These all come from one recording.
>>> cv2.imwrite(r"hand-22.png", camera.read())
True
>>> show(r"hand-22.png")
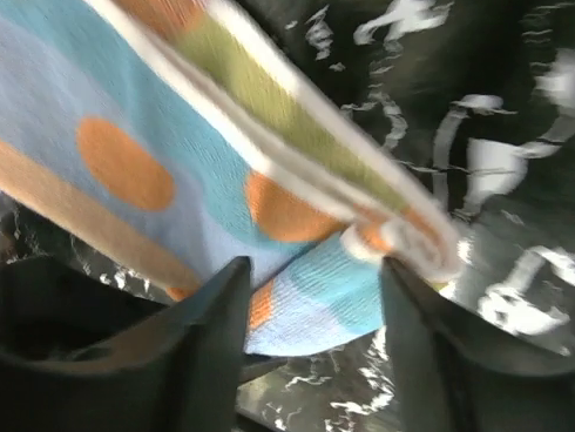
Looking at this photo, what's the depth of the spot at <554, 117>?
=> The spot at <554, 117> is at a depth of 111 mm.
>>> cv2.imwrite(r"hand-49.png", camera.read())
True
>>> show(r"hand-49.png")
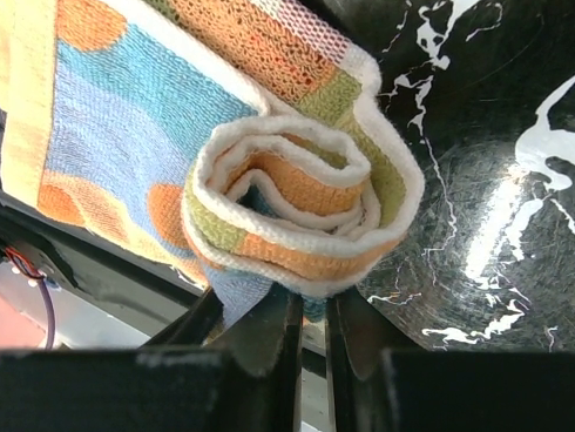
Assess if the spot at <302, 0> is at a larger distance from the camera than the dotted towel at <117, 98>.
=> no
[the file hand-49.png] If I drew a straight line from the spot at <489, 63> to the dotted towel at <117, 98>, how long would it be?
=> In the real scene, the spot at <489, 63> and the dotted towel at <117, 98> are separated by 106 mm, point to point.
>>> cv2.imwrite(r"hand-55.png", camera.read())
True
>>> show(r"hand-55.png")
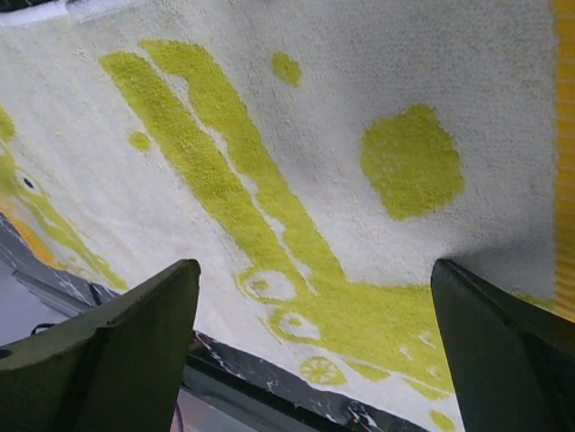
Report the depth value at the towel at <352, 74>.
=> The distance between the lens and the towel at <352, 74> is 109 mm.
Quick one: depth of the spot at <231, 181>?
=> The spot at <231, 181> has a depth from the camera of 176 mm.
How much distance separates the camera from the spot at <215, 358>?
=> The spot at <215, 358> sits 419 mm from the camera.
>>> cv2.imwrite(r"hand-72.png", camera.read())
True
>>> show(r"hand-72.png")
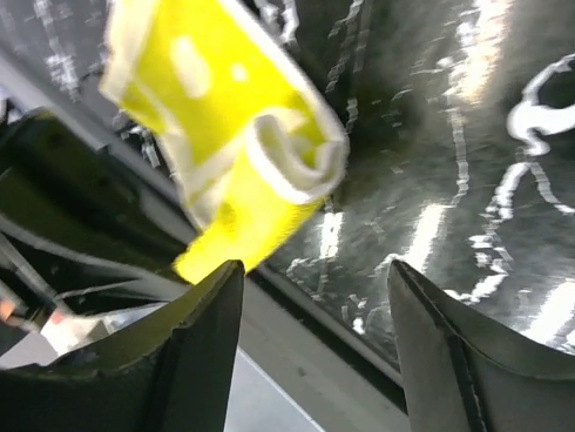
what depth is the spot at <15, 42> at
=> The spot at <15, 42> sits 522 mm from the camera.
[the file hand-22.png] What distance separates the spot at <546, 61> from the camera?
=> The estimated depth of the spot at <546, 61> from the camera is 105 mm.
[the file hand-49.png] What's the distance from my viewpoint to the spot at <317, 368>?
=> The camera is separated from the spot at <317, 368> by 291 mm.
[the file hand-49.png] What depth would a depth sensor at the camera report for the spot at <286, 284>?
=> The spot at <286, 284> has a depth from the camera of 106 mm.
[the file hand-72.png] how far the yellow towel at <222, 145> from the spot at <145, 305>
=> In the real scene, the yellow towel at <222, 145> and the spot at <145, 305> are separated by 103 mm, point to point.
